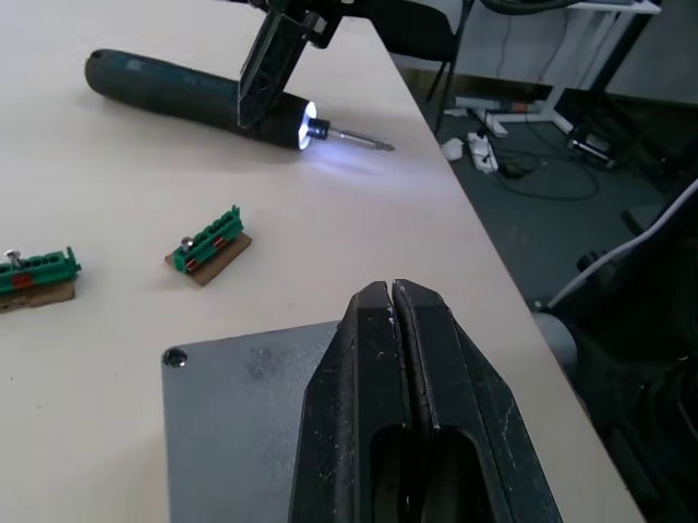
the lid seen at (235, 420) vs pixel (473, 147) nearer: The lid seen at (235, 420).
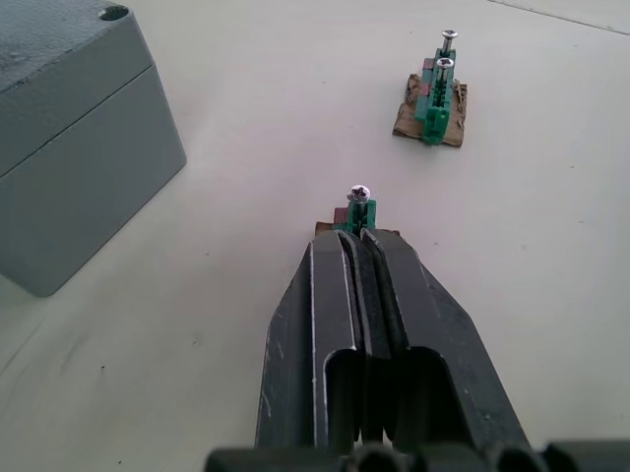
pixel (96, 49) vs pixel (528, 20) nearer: Pixel (96, 49).
